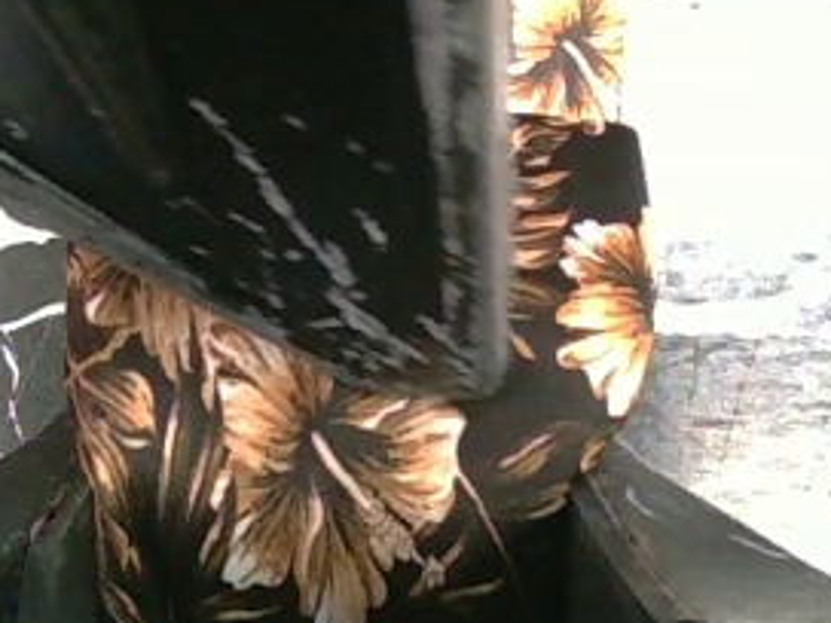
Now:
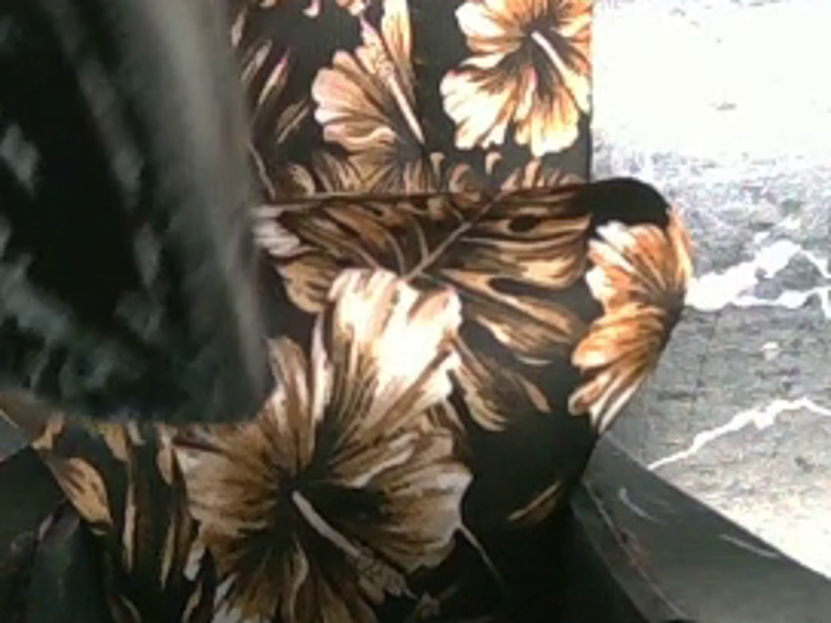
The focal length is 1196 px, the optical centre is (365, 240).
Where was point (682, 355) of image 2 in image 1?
[720, 382]
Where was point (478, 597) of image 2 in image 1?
moved
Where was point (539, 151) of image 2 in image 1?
hidden
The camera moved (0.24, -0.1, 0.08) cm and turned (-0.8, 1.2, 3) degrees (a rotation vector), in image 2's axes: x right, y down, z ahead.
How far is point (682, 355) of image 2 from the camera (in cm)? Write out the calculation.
In image 1: (720, 382)
Lens distortion: small
Without the rotation = (720, 382) rotated by (0.8, -1.2, -3) degrees = (699, 346)
Disparity in x = 699 - 682 = 17 px
Pixels from centre = 699 - 365 = 334 px
Depth = (focal length · move right - pixels from centre · move ahead) / disparity = (1196 · 0.24 - 334 · 0.08) / 17 = (287.04 - 26.72) / 17 = 260.32 / 17 = 15.3 cm
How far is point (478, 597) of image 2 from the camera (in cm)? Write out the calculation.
In image 1: it moved, so can't triangulate
Estimated depth ≈ 9.9 cm
